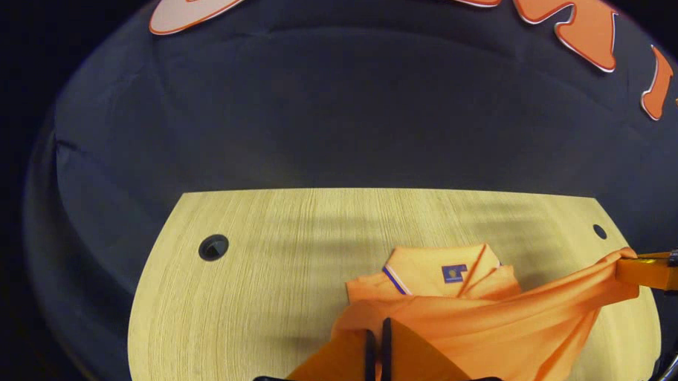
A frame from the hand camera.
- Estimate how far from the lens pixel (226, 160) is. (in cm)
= 41.5
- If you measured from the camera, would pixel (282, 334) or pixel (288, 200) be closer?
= pixel (282, 334)
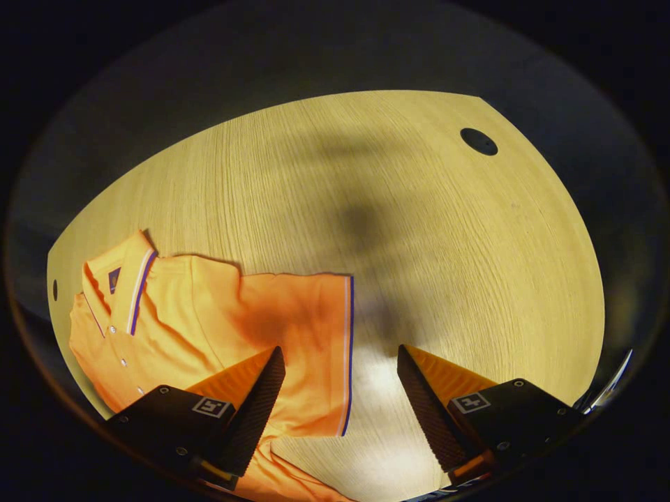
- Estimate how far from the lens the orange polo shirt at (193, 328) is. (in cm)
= 14.9
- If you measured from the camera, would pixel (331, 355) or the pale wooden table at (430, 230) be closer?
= pixel (331, 355)
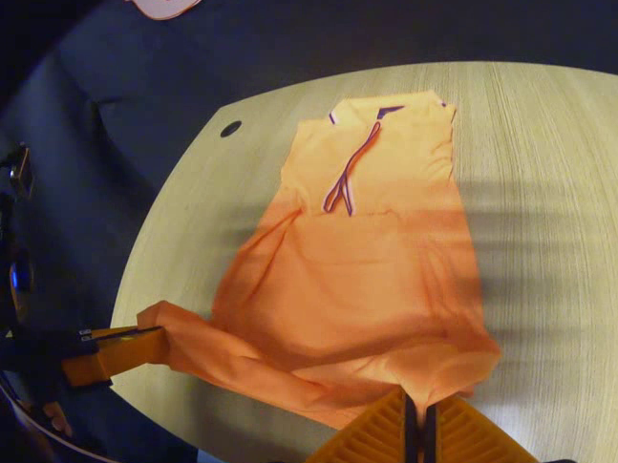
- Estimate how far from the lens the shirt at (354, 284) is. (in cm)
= 26.7
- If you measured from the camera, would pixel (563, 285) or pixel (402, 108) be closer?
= pixel (563, 285)
